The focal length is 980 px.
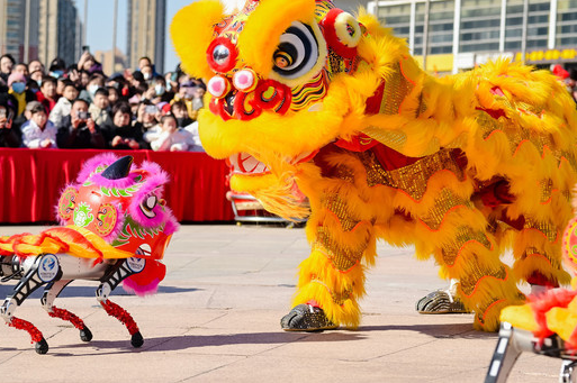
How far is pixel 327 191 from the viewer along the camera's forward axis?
19.5ft

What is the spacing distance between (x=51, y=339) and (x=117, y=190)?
3.31ft

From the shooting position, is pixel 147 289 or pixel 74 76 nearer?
pixel 147 289

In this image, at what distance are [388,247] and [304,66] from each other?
682 cm

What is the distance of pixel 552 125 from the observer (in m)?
6.39

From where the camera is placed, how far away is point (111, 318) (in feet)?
21.0

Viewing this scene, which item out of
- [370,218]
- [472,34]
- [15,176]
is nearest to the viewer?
[370,218]

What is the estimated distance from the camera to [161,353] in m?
5.29

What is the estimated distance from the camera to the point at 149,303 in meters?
7.05

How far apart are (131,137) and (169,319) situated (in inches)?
272

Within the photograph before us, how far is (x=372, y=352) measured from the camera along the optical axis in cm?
545

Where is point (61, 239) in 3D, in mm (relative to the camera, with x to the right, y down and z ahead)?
(-1195, 255, 5158)

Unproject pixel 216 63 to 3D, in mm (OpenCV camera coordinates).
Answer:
(-383, -683, 5219)

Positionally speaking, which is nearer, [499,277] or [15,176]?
[499,277]

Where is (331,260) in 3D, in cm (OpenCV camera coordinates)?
(26, 41, 596)

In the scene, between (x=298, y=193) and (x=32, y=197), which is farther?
(x=32, y=197)

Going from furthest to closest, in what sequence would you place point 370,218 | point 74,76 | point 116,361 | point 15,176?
point 74,76, point 15,176, point 370,218, point 116,361

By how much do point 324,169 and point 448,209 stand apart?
77 centimetres

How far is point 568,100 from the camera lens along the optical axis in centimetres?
673

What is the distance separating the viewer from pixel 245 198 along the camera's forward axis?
13.9 meters

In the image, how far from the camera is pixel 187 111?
1427 centimetres

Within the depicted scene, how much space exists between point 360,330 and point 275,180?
1.20 metres

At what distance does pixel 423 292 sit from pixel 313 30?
3335 millimetres
